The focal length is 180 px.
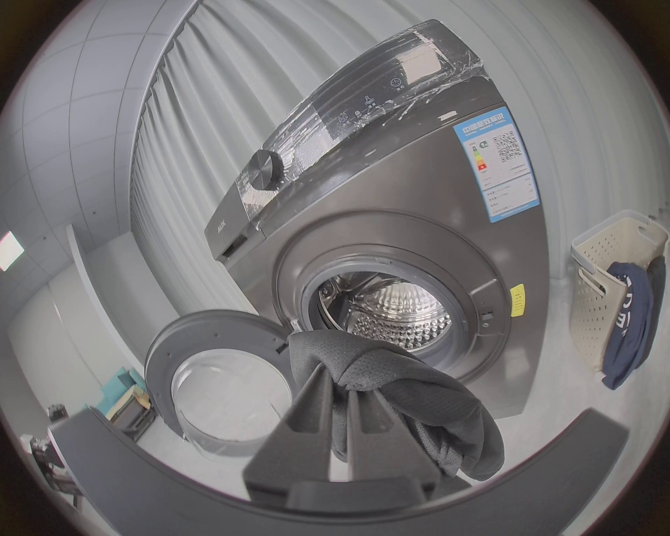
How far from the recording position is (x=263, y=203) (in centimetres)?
26.4

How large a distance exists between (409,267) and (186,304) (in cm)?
332.2

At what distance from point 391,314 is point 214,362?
1.808 feet

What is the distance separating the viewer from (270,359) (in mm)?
380

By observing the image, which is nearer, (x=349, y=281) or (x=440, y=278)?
(x=440, y=278)

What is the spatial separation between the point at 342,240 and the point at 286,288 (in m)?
0.179

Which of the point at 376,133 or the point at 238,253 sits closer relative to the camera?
the point at 376,133

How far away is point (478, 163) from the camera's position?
0.140 metres

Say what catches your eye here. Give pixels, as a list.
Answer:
- navy garment (628, 314)

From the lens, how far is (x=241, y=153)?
0.789 metres

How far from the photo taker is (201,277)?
161.2 cm

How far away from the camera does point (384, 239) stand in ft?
0.779

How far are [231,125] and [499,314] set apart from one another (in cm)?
127.3

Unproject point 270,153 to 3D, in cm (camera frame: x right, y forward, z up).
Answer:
(-9.1, 21.5, 15.8)

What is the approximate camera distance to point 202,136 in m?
0.818

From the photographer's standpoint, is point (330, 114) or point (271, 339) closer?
point (330, 114)

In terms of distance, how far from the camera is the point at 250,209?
28.4 cm

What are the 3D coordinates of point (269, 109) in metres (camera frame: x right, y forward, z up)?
(-0.308, 0.641, 0.739)
